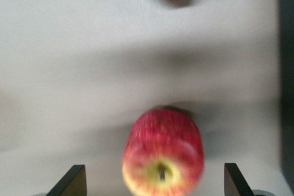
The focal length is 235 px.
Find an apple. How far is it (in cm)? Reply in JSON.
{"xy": [164, 155], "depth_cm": 17.1}
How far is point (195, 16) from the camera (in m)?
0.202
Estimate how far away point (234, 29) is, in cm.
20.6
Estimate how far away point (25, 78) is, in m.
0.216
